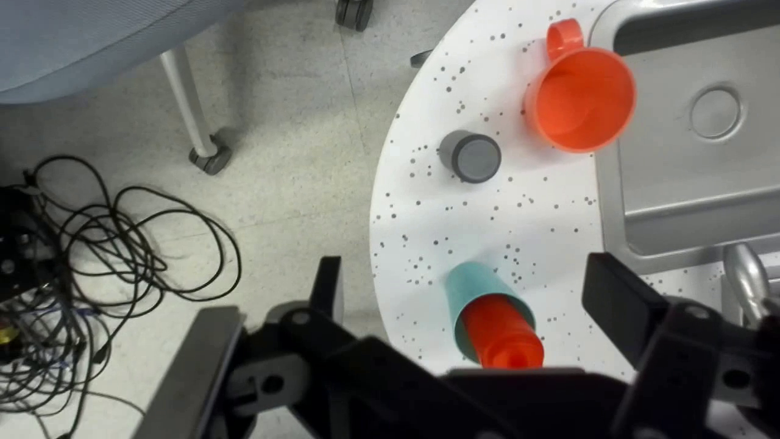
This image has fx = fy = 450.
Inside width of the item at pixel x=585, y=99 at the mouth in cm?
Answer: 5.1
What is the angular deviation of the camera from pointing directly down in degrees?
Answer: 14
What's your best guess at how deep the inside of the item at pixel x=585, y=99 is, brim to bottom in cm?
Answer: 4.0
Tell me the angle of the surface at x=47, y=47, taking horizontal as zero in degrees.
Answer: 4
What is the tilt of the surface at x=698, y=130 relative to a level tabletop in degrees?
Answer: 4
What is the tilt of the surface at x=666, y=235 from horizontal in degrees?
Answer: 82
